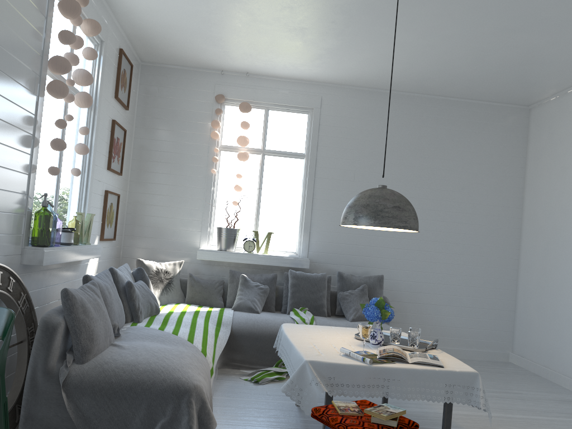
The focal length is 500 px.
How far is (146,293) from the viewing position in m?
4.96

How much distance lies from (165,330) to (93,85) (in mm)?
2613

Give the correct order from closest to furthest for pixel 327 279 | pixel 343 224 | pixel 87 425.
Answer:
pixel 87 425 < pixel 343 224 < pixel 327 279

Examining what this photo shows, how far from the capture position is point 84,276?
13.0ft

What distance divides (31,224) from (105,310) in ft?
3.13

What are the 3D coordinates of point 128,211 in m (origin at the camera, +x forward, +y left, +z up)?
(6.68, 2.12, 0.16)

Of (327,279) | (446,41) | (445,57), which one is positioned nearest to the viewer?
(446,41)

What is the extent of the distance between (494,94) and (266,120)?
3.13 meters

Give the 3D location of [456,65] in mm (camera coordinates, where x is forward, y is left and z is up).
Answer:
(5866, -2021, 1870)

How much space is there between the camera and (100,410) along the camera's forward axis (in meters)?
3.11

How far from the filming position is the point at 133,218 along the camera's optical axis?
6.68m

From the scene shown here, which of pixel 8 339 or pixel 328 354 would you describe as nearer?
pixel 8 339

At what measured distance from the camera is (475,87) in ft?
21.5

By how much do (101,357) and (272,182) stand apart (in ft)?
13.1

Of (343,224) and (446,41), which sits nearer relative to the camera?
(343,224)

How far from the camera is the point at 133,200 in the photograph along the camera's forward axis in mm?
6688

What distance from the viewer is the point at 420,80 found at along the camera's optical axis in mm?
6492

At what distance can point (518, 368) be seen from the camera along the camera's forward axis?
6632 mm

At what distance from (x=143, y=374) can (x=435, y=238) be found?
4931 mm

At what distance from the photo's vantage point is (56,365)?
319cm

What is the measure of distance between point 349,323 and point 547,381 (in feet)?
8.42

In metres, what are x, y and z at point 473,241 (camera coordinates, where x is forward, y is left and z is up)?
(7.07, -2.68, -0.26)
